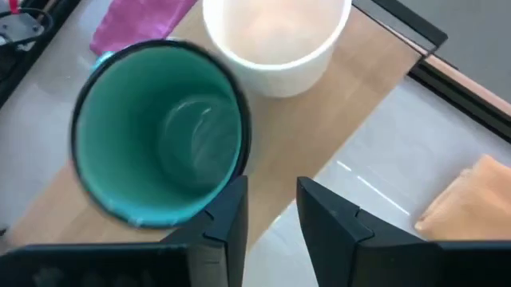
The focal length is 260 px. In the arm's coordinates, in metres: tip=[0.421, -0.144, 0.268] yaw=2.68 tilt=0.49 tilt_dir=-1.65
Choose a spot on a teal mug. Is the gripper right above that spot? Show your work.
Teal mug: at (160, 151)
Spot straight below the gripper: (299, 174)
Error right in the picture ~ -0.113 m
Error up in the picture ~ 0.022 m
Picture right, in the arm's axes = (cos(yaw), sin(yaw)) = (cos(2.68), sin(2.68)) = (-0.895, 0.445)
Picture up, in the arm's axes = (-sin(yaw), cos(yaw)) = (-0.445, -0.895)
Move = error right * picture right + error up * picture up = -0.113 * (-0.895, 0.445) + 0.022 * (-0.445, -0.895) = (0.091, -0.070) m
Target = tip + move = (0.421, -0.144) + (0.091, -0.070) = (0.512, -0.214) m
Length of the move = sqrt(0.091**2 + (-0.070)**2) = 0.115 m
Lined up (within 0.02 m)? 0.115 >= 0.02, so no
